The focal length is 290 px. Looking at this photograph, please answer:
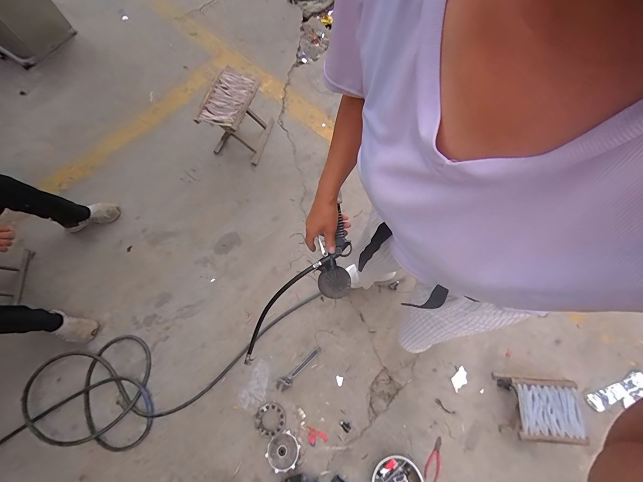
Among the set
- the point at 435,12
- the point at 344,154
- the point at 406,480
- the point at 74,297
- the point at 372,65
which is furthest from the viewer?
the point at 74,297

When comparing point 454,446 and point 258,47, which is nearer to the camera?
point 454,446

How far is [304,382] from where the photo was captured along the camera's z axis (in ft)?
4.08

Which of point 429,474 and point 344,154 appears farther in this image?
point 429,474

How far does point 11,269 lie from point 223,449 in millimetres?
1175

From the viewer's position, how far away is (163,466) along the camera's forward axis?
3.701ft

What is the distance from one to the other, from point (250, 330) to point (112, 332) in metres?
0.59

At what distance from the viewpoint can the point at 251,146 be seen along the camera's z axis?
1.59 metres

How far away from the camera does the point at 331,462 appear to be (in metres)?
1.14

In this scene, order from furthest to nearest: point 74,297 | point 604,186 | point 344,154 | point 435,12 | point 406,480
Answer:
point 74,297 > point 406,480 > point 344,154 > point 435,12 > point 604,186

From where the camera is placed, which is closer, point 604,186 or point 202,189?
point 604,186

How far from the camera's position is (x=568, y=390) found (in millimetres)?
1079

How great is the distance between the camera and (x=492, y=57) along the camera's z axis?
0.16 meters

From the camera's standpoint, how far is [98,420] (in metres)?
1.16

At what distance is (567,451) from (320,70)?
7.327 feet

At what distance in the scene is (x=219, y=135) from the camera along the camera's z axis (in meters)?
1.61

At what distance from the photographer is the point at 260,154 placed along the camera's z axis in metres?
1.59

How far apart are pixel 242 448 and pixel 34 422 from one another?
2.665ft

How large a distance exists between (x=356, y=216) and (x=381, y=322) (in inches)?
21.08

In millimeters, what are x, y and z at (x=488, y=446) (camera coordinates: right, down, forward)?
(655, 807, 1146)

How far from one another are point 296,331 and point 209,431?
1.667 feet

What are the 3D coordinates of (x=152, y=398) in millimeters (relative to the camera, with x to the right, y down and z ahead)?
(-684, 636, 1183)

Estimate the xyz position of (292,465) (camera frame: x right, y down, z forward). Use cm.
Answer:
(-11.3, 86.3, 112.3)
